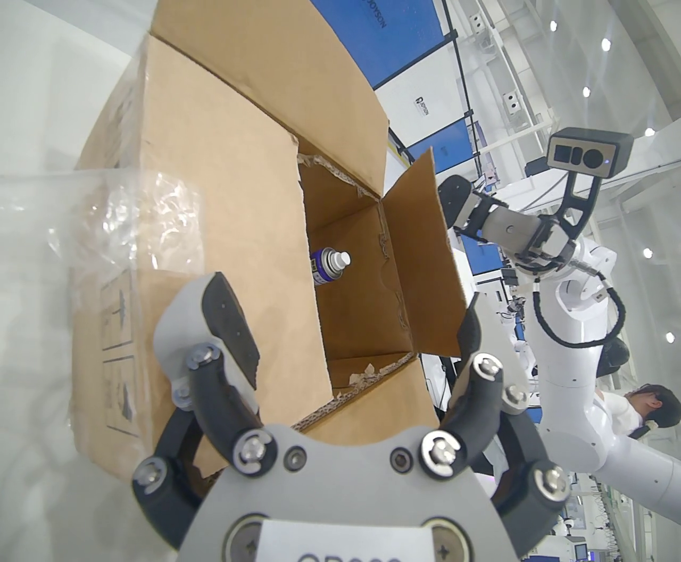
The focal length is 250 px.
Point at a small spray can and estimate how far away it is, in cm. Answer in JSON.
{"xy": [327, 262], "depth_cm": 32.1}
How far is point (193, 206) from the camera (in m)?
0.13
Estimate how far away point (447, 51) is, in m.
2.39
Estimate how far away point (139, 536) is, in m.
0.18
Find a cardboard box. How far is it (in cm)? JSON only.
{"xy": [173, 117], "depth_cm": 13.1}
